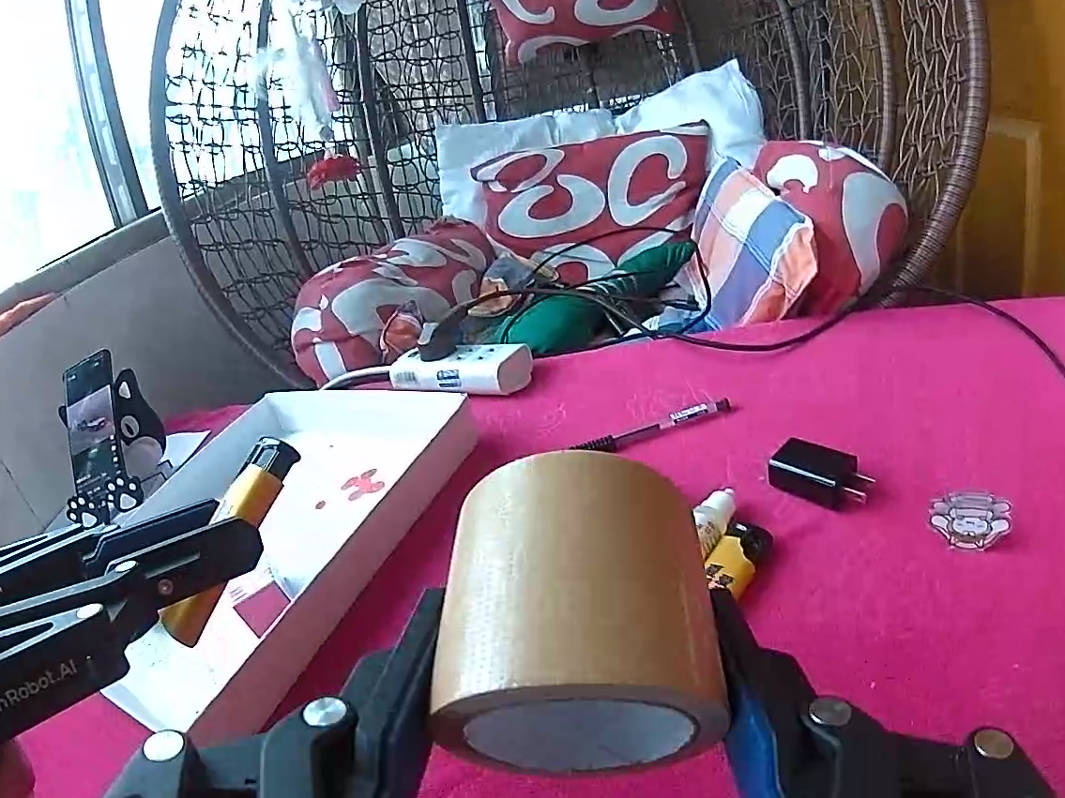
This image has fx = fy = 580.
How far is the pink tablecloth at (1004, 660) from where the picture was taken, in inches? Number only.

7.2

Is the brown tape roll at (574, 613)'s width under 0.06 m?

yes

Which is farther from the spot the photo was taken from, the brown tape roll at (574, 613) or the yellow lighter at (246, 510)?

yellow lighter

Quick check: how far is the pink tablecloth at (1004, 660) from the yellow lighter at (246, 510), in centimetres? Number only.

29.8

